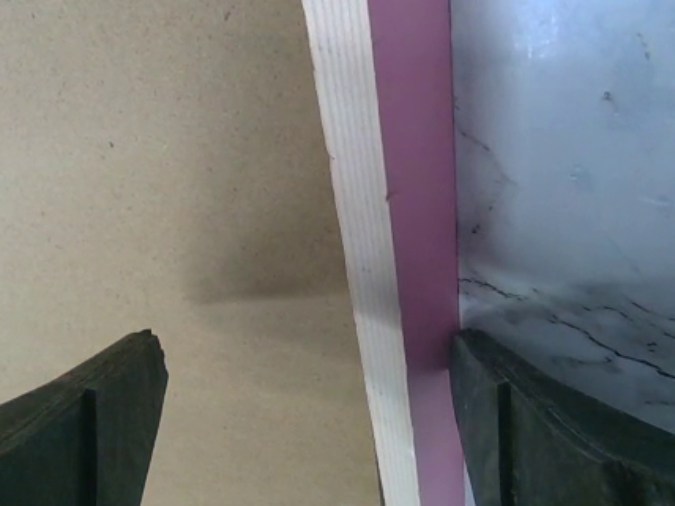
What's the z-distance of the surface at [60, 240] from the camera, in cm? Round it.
Roughly 19 cm
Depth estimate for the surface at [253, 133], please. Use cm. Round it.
Roughly 14 cm
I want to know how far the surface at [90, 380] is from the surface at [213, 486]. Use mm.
Roughly 153 mm
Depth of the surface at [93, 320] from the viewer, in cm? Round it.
Roughly 21 cm
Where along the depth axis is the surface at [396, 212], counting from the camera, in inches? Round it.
Roughly 5 in
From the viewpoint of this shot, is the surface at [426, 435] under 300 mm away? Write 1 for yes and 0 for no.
1
